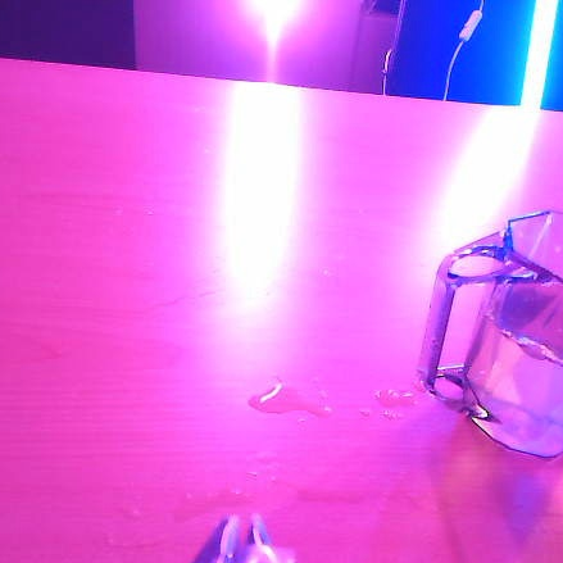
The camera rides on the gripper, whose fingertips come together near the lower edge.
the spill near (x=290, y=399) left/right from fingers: Right by 0.3 cm
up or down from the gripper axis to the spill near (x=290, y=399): Down
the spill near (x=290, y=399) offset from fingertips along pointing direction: 18.3 cm
